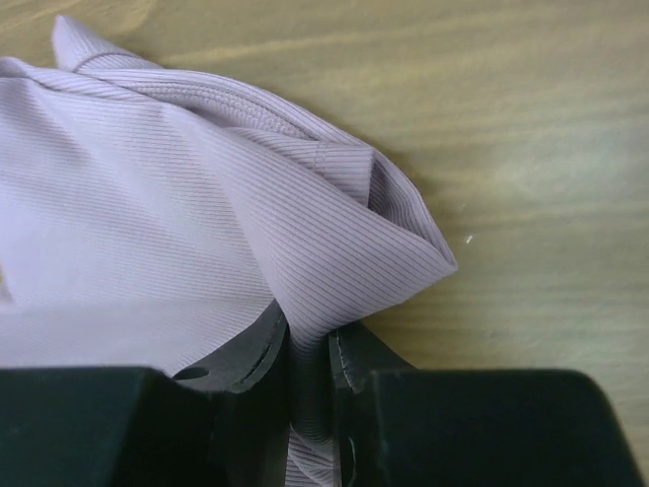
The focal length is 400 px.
Pixel <499, 339> lies at roughly 14.0 centimetres from the camera.
For pixel <119, 50> versus pixel <526, 162>, the deeper object is pixel <119, 50>.
A string stretched from pixel <322, 360> to pixel <328, 127> would measure 7.7 centimetres.
